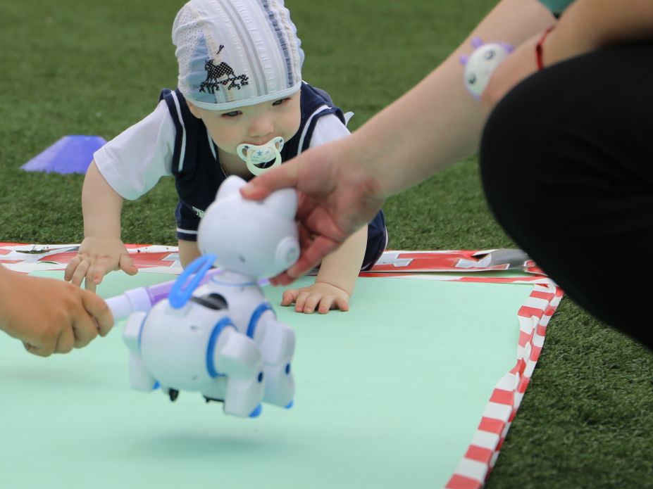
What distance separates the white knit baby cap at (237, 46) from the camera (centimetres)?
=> Approximately 290.2 cm
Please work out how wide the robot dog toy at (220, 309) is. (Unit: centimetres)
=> Approximately 18.0 cm
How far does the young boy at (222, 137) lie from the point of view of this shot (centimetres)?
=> Approximately 296.9 cm
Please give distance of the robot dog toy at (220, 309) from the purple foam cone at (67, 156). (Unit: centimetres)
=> Approximately 129.0 cm
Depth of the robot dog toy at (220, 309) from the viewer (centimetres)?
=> Approximately 232.3 cm
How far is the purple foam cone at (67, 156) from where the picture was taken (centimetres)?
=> Approximately 359.0 cm
